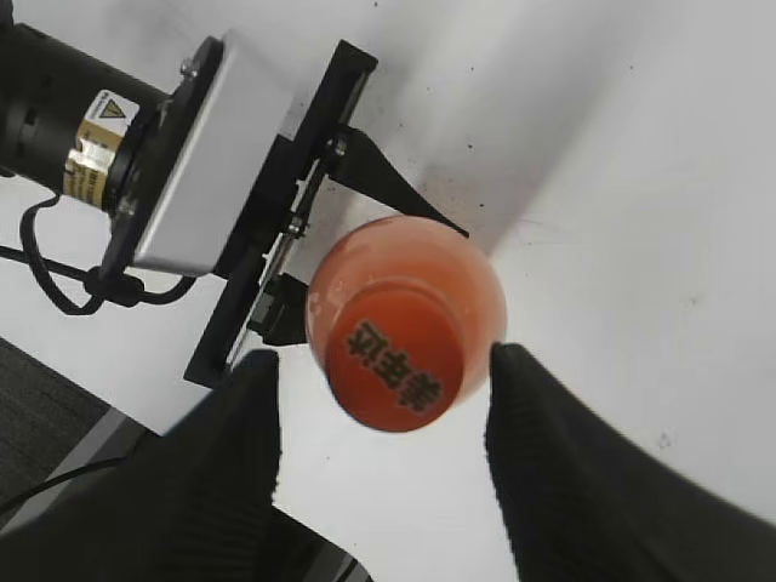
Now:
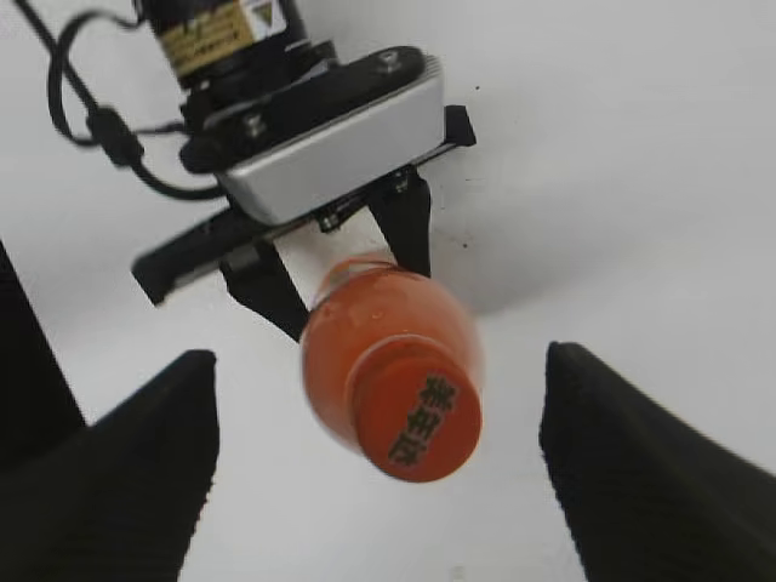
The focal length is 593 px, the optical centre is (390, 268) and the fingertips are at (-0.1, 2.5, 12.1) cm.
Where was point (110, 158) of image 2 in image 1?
[119, 303]
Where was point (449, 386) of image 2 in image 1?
[404, 313]
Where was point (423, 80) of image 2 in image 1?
[226, 56]
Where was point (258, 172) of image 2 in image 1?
[152, 243]
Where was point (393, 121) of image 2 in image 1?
[229, 108]
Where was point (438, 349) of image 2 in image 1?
[396, 282]
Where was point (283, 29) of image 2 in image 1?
[137, 109]
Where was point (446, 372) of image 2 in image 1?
[403, 300]
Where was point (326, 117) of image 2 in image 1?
[177, 154]
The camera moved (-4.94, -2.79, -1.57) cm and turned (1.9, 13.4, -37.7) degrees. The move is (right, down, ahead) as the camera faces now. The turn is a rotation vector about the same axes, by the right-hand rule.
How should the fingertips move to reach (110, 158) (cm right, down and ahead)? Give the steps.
In image 1: (119, 303)
Lens distortion: small
With the camera's turn undone = (119, 303) rotated by (-1.9, -13.4, 37.7) degrees = (-25, 81)
Parallax in x = -25 - 110 = -135 px
Pixels from centre = -25 - 390 = -415 px
Depth = (focal length * move right - pixels from centre * move ahead) / parallax = (593 * (-4.94) - (-415) * (-1.57)) / (-135) = (-2929.42 - 651.55) / (-135) = -3580.97 / (-135) = 26.5 cm
Right of the camera = (x - centre x) * depth / focal length = (110 - 390) * 26.5 / 593 = -12.5 cm
Down from the camera = (y - centre y) * depth / focal length = (158 - 268) * 26.5 / 593 = -4.9 cm
Offset = (right, down, depth) - fingertips = (-12.5, -4.9, 26.5) - (-0.1, 2.5, 12.1) = (-12.4, -7.4, 14.4) cm
Is that point where the fingertips would close? no
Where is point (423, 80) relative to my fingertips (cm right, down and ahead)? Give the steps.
In image 1: (226, 56)
Lens distortion: small
With the camera's turn undone = (226, 56) rotated by (-1.9, -13.4, 37.7) degrees = (252, -40)
Parallax in x = 252 - 423 = -171 px
Pixels from centre = 252 - 390 = -138 px
Depth = (focal length * move right - pixels from centre * move ahead) / parallax = (593 * (-4.94) - (-138) * (-1.57)) / (-171) = (-2929.42 - 216.66) / (-171) = -3146.08 / (-171) = 18.4 cm
Right of the camera = (x - centre x) * depth / focal length = (423 - 390) * 18.4 / 593 = 1.0 cm
Down from the camera = (y - centre y) * depth / focal length = (80 - 268) * 18.4 / 593 = -5.8 cm
Offset = (right, down, depth) - fingertips = (1.0, -5.8, 18.4) - (-0.1, 2.5, 12.1) = (1.1, -8.3, 6.3) cm
Is that point where the fingertips would close? no
